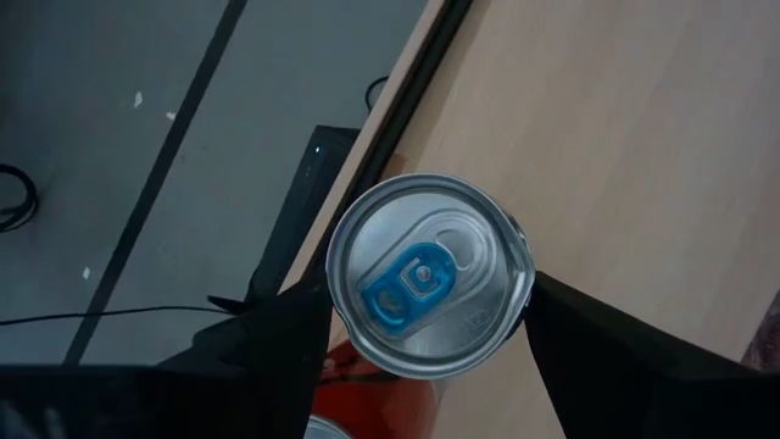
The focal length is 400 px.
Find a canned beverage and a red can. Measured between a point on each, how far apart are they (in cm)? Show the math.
Canned beverage: at (432, 270), depth ≈ 9.9 cm
Red can: at (378, 406), depth ≈ 13.6 cm
Gap across the image ≈ 5.4 cm
Depth gap = 13.6 - 9.9 = 3.7 cm
Total distance = √(gap across the image² + depth gap²) = √(5.4² + 3.7²) = 6.5 cm
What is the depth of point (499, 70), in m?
0.233
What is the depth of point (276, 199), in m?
1.343
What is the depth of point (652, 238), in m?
0.209
